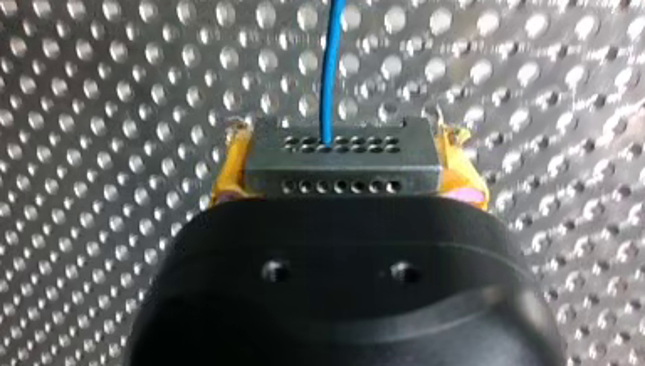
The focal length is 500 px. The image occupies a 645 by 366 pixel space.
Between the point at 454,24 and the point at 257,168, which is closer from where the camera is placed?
the point at 257,168

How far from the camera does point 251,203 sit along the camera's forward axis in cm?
8.7

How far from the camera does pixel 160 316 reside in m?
0.07

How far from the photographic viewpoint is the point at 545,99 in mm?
228

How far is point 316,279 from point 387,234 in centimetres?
1.5

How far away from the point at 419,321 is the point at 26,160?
1.007 feet

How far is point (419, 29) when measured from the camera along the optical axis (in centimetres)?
22.6

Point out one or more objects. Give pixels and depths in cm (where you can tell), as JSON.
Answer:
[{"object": "blue cable", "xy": [331, 54]}, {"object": "perforated bench", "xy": [96, 113], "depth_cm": 28.0}]

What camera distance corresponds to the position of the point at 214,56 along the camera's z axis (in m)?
0.25

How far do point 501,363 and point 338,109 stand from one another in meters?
0.19

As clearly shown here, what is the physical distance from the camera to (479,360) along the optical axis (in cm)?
6.5

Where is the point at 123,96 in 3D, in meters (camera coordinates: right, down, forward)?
(-0.107, -0.046, 0.273)

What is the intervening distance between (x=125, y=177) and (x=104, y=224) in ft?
0.12

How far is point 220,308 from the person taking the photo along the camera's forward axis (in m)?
0.07

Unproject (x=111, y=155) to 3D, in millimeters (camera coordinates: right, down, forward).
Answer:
(-120, -16, 289)

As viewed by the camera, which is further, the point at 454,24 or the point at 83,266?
the point at 83,266

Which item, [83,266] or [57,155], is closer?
[57,155]

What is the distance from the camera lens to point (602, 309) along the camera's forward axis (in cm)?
26.1
